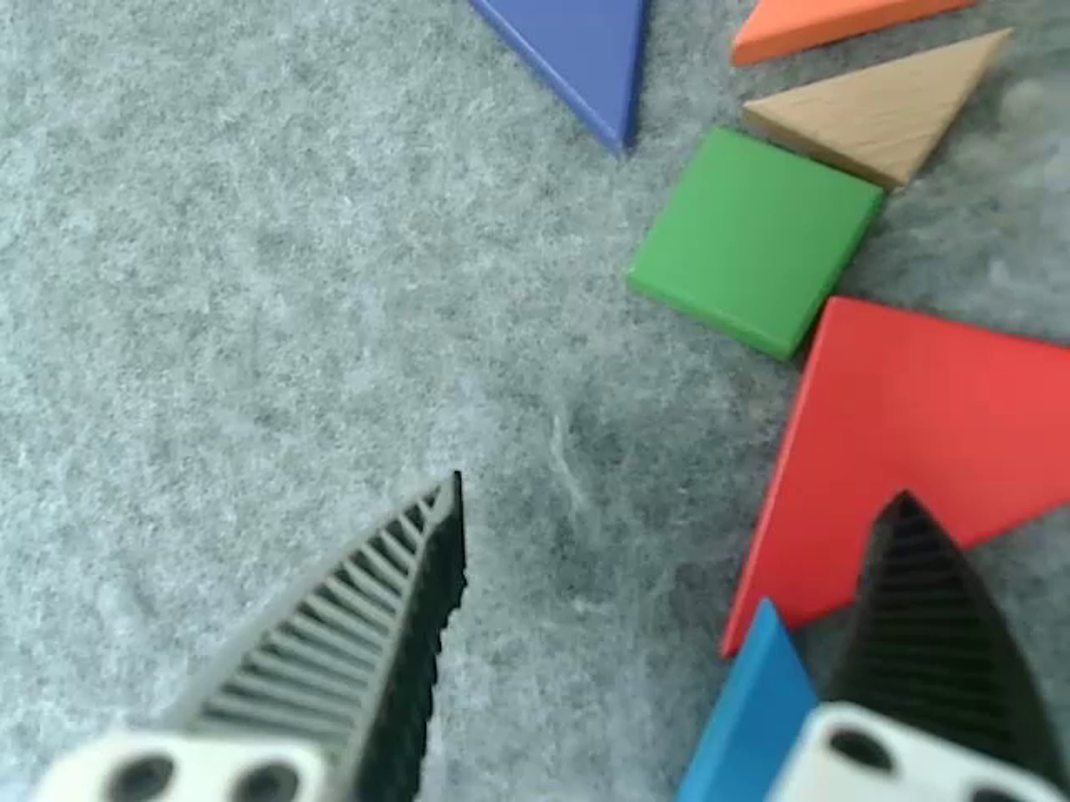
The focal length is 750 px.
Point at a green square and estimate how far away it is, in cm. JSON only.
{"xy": [761, 234], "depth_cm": 14.1}
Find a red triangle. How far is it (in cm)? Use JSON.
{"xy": [937, 453], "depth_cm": 12.7}
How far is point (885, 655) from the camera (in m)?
0.078
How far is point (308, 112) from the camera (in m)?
0.184
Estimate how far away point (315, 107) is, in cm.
18.3
